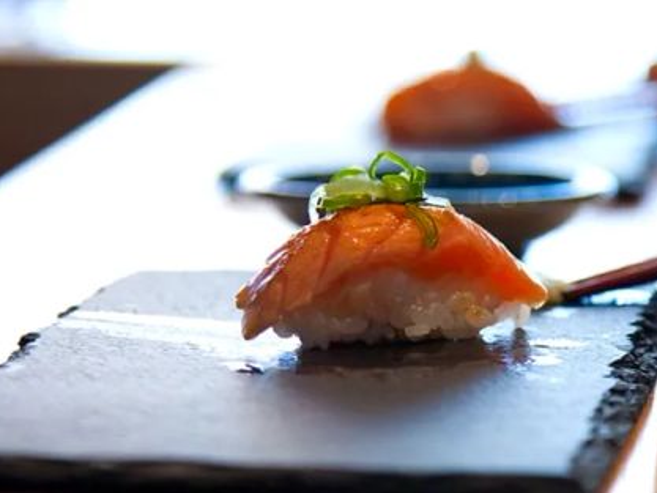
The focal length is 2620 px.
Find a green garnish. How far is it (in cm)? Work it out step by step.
Location: (378, 192)
Endpoints: (319, 186), (448, 203)
Size in the image = √((448 − 319)² + (203 − 186)²) = 130 px
Real size ≈ 2.5 cm
Depth = focal length × real size ÷ size in the image = 2620 × 2.5 ÷ 130 = 50.4 cm
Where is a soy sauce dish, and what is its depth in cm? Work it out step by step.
Location: (452, 178)
Endpoints: (222, 178), (610, 194)
Size in the image = √((610 − 222)² + (194 − 178)²) = 388 px
Real size ≈ 9.8 cm
Depth = focal length × real size ÷ size in the image = 2620 × 9.8 ÷ 388 = 66.2 cm
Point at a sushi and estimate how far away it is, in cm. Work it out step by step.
Location: (386, 268)
Endpoints: (235, 296), (538, 281)
Size in the image = √((538 − 235)² + (296 − 281)²) = 303 px
Real size ≈ 5.8 cm
Depth = focal length × real size ÷ size in the image = 2620 × 5.8 ÷ 303 = 50.2 cm
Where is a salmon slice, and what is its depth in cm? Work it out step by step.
Location: (380, 251)
Endpoints: (235, 295), (506, 251)
Size in the image = √((506 − 235)² + (295 − 251)²) = 275 px
Real size ≈ 5.2 cm
Depth = focal length × real size ÷ size in the image = 2620 × 5.2 ÷ 275 = 49.5 cm
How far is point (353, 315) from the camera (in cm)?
49.7
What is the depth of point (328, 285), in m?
0.494
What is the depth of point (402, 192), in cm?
51.0
